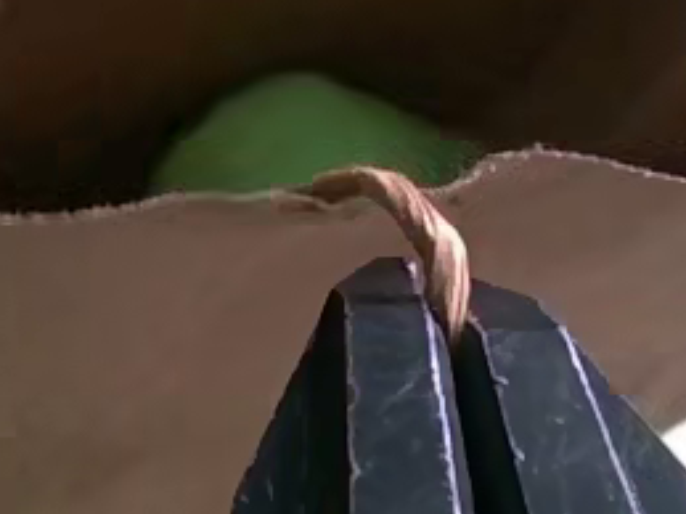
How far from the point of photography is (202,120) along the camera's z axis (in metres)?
0.234

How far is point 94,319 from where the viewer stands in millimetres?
100

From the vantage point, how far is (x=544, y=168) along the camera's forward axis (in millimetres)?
110

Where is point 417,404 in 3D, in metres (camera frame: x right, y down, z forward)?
(0.005, 0.010, 0.070)

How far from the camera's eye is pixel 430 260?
88 millimetres

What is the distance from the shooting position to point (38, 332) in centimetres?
10.1

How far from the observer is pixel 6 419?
0.114 meters

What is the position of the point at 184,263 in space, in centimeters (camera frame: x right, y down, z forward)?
(-1.5, 0.1, 9.8)

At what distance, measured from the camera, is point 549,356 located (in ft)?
0.252

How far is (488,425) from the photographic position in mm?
71

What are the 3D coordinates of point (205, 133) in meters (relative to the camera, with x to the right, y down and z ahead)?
(-0.030, -0.028, 0.230)

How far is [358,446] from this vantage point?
0.216 ft
